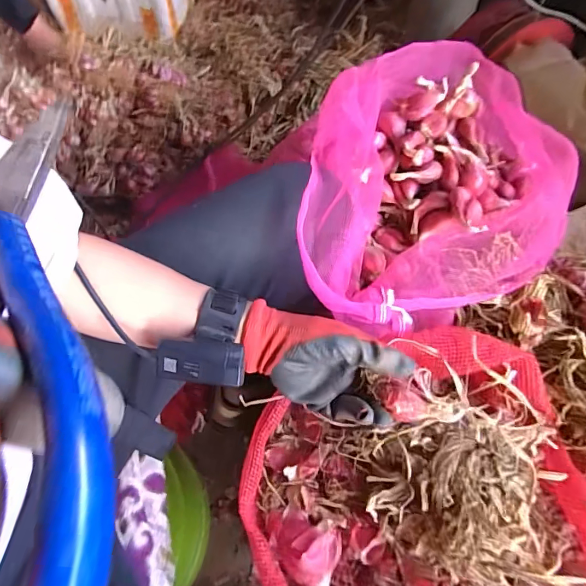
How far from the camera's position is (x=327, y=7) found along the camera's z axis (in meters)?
1.436

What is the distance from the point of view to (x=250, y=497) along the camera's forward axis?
1.316ft

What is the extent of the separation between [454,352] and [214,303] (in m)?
0.253

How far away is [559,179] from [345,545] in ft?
1.456

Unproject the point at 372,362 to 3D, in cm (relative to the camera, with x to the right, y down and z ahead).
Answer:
(6.3, 5.6, 35.4)

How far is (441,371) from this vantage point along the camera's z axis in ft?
1.455

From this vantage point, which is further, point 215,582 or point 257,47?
point 257,47

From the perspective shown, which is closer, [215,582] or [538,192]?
[538,192]

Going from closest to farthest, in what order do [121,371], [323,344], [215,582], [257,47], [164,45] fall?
1. [323,344]
2. [121,371]
3. [215,582]
4. [164,45]
5. [257,47]

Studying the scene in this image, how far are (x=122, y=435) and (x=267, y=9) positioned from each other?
5.029ft

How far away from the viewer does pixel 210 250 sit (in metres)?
0.400

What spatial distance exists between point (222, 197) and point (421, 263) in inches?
9.85

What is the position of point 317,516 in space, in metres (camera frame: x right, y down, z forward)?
(0.021, 0.216, 0.420)

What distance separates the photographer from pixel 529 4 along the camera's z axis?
0.951 m

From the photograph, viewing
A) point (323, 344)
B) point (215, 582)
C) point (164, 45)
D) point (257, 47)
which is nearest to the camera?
point (323, 344)

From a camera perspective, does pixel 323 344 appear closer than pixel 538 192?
Yes

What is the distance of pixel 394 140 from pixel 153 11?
3.738 ft

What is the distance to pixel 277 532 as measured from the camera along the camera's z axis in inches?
16.36

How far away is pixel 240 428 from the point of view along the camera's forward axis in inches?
29.96

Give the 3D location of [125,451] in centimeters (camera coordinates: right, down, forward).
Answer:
(-16.6, 15.5, 39.8)

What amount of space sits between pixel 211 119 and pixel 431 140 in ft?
1.936

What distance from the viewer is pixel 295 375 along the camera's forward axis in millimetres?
373

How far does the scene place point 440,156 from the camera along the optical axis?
1.656 feet
